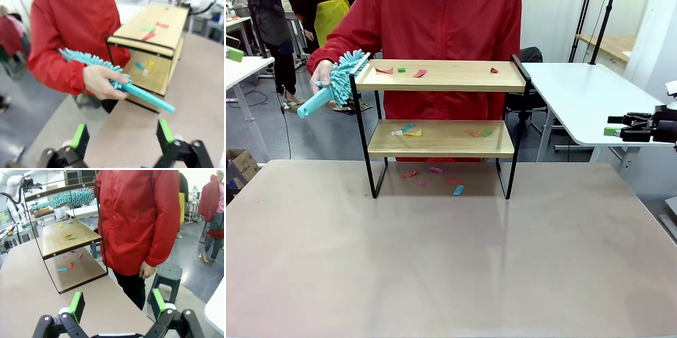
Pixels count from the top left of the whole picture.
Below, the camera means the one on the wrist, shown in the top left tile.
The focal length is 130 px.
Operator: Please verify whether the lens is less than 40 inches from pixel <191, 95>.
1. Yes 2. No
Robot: 1
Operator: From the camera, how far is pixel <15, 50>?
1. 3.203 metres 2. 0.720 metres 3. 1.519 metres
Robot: 3
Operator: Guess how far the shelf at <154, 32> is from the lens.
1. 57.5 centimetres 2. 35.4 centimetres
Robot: 2
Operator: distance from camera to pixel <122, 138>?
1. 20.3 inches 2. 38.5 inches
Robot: 1
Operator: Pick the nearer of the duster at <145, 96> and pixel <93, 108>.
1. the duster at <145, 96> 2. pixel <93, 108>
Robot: 1
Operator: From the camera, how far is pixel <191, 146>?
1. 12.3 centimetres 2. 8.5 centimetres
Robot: 2
